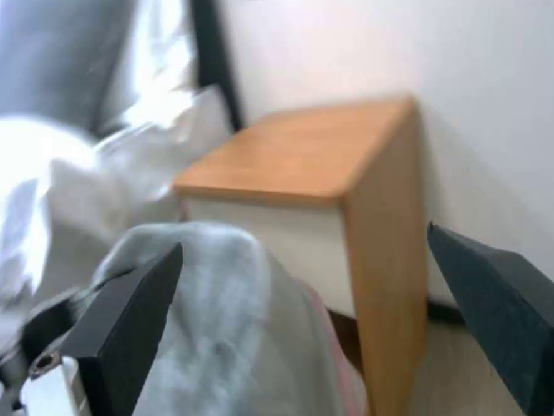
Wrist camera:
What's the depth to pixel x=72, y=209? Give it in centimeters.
42.2 centimeters
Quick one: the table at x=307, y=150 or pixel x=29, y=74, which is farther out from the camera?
Pixel x=29, y=74
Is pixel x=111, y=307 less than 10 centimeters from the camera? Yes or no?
Yes
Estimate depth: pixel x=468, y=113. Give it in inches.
22.6 inches
